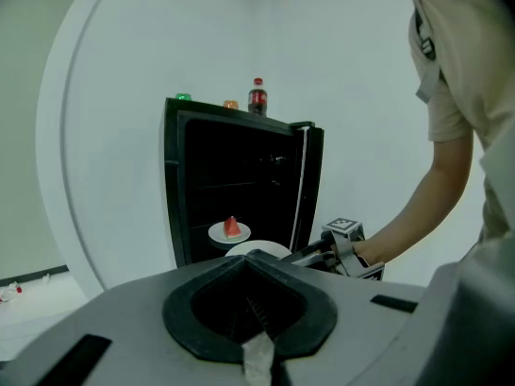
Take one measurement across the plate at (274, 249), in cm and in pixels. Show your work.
Physical span ≈ 12.8 cm
Opposite edges: (233, 247), (289, 250)
Span in the image = sqrt((289 - 233)^2 + (250 - 247)^2) = 56 px
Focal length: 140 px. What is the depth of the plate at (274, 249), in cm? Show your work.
Distance from the camera = focal length * physical span / span in the image = 140 * 12.8 / 56 = 32.0 cm
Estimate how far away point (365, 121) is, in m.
0.518
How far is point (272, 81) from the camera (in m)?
0.770
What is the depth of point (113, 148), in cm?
38.8
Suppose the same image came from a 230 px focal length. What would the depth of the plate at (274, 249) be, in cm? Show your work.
Distance from the camera = focal length * physical span / span in the image = 230 * 12.8 / 56 = 52.6 cm
